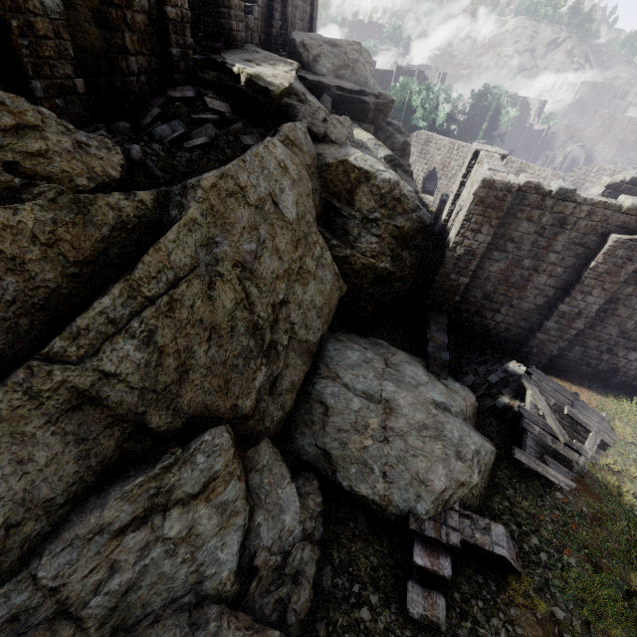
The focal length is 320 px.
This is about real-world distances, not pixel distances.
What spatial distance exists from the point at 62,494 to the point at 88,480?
0.36 metres

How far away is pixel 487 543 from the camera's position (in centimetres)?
780

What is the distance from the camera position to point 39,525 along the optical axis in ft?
15.0

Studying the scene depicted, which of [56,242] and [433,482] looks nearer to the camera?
[56,242]

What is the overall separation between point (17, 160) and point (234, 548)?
772cm

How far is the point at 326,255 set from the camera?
11000mm

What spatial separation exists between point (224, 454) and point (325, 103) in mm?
18028

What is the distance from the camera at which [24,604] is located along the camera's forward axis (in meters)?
4.31

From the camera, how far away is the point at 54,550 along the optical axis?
4602mm

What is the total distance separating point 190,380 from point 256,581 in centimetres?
415

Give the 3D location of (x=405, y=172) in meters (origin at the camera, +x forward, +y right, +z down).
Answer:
(17.64, 4.82, -8.08)

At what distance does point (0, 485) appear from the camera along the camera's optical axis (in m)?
4.18

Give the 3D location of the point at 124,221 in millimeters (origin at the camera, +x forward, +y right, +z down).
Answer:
(6246, -3796, -1903)

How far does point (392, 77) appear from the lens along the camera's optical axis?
160ft

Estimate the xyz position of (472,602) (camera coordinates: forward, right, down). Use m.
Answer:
(7.46, 3.60, 6.66)

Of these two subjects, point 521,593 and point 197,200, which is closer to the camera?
point 197,200

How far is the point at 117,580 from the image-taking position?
487 cm

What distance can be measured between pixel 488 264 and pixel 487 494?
8826mm

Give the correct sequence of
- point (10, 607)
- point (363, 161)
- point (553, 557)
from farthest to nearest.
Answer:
1. point (363, 161)
2. point (553, 557)
3. point (10, 607)

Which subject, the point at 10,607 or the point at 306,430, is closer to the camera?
the point at 10,607

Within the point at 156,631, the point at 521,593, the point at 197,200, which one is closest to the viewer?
the point at 156,631

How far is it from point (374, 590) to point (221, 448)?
4.95 metres

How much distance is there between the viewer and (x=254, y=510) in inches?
272
